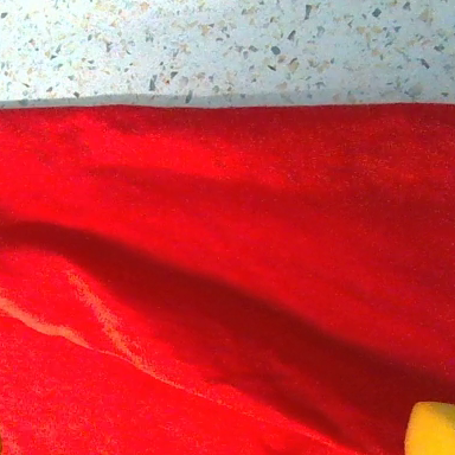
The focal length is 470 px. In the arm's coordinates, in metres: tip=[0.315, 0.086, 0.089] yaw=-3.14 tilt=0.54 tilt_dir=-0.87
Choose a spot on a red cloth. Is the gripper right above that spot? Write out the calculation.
Red cloth: at (202, 309)
Going straight down, the gripper lands at: (273, 348)
Gap right in the picture ~ -0.025 m
Gap up in the picture ~ 0.012 m
Picture right, in the arm's axes = (cos(yaw), sin(yaw)) = (cos(-3.14), sin(-3.14)) = (-1.000, -0.002)
Picture up, in the arm's axes = (-sin(yaw), cos(yaw)) = (0.002, -1.000)
Move = gap right * picture right + gap up * picture up = -0.025 * (-1.000, -0.002) + 0.012 * (0.002, -1.000) = (0.025, -0.012) m
New position = tip + move = (0.315, 0.086) + (0.025, -0.012) = (0.340, 0.074) m
Distance to move = sqrt(0.025**2 + (-0.012)**2) = 0.028 m
Lined up (within 0.02 m)? 0.028 >= 0.02, so no
